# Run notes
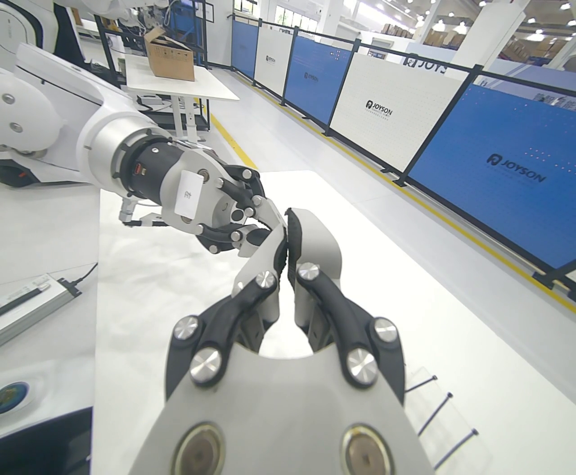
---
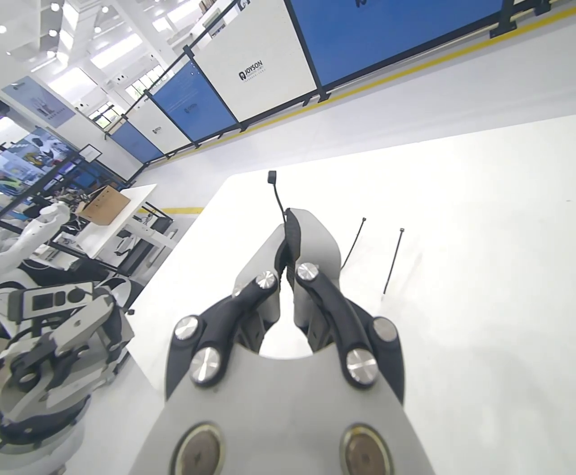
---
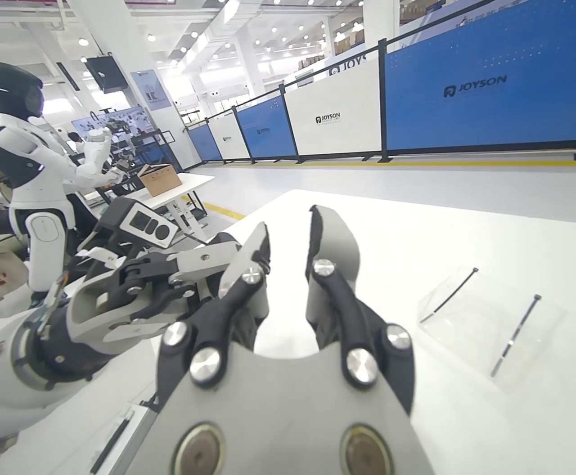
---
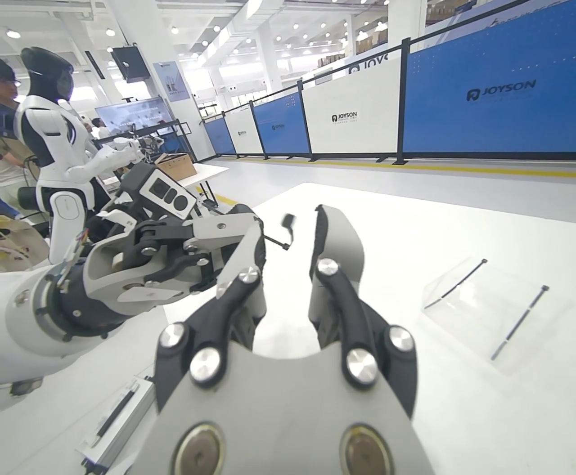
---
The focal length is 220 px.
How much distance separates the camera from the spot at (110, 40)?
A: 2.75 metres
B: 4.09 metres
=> B
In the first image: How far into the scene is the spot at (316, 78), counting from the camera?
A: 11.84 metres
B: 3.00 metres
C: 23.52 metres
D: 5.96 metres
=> B
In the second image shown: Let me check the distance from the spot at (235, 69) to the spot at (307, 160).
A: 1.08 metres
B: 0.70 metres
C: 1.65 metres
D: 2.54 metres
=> C
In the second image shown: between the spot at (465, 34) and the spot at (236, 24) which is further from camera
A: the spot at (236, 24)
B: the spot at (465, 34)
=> A
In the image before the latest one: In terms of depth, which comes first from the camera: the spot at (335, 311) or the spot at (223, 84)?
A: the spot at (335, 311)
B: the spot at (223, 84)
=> A
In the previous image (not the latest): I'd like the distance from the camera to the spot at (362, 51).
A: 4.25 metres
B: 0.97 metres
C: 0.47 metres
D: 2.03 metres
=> D
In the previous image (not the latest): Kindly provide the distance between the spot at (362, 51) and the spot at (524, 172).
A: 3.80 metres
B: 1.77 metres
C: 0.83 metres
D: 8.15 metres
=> B
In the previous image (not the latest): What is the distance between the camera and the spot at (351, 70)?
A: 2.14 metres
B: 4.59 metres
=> A
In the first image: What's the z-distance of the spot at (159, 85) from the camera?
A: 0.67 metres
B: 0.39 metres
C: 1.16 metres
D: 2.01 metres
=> C
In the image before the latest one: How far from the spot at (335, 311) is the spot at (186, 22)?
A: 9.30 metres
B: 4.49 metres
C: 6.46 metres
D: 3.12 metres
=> C
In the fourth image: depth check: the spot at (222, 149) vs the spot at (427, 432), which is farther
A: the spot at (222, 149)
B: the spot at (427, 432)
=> A
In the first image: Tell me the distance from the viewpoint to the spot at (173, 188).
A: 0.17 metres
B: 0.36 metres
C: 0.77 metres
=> A
